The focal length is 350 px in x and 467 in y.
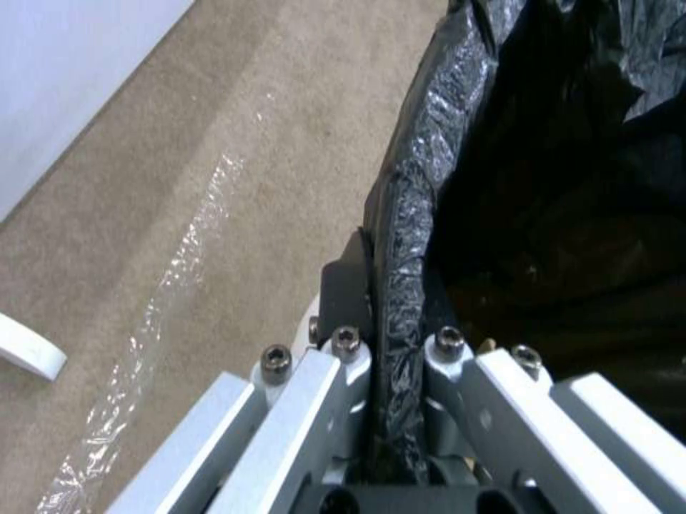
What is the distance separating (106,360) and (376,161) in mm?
563

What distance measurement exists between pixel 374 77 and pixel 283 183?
381mm

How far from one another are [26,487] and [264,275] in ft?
1.09

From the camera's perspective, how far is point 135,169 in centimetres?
55.1

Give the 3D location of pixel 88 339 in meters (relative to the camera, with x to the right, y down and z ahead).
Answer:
(-0.326, 0.081, 0.443)

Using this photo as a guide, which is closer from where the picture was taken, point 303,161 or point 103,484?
point 103,484

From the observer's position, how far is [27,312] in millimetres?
430

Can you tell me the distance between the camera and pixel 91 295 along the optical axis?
46.3cm

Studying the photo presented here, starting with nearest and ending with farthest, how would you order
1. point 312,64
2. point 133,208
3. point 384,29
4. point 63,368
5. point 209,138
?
1. point 63,368
2. point 133,208
3. point 209,138
4. point 312,64
5. point 384,29

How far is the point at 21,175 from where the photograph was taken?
1.452 feet

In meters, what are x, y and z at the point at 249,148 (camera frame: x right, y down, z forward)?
(-0.175, -0.150, 0.651)

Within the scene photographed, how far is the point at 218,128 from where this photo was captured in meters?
0.64

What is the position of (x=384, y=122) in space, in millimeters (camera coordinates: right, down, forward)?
(99, -238, 830)

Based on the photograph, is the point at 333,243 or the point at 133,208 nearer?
the point at 133,208

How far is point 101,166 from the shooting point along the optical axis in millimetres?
532

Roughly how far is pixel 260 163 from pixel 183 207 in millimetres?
154

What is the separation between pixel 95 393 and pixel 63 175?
9.97 inches

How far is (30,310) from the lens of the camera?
16.99 inches

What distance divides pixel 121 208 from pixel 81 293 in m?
0.11

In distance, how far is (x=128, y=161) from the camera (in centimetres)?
55.2

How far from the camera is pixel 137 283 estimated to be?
0.49 m

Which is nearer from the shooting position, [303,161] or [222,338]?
[222,338]

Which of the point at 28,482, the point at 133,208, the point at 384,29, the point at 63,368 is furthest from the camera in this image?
the point at 384,29
